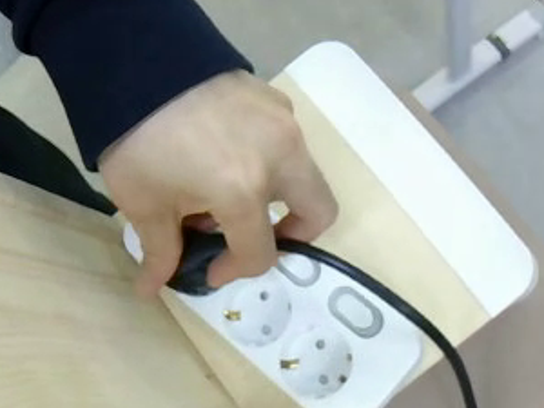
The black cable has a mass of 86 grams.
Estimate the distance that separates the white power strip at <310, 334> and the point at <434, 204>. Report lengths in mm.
106 mm
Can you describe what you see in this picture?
A hand coming out of a dark sleeve holds a black plug with a black cable at a white power strip, which lies on a light wood-coloured surface.
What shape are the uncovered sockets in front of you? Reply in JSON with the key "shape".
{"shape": "round"}
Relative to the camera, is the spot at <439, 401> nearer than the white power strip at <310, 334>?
nope
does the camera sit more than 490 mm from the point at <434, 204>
nope
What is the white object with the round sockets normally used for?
It is normally used to supply electricity to devices that are plugged into it.
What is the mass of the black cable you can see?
The black cable has a mass of 86 grams.
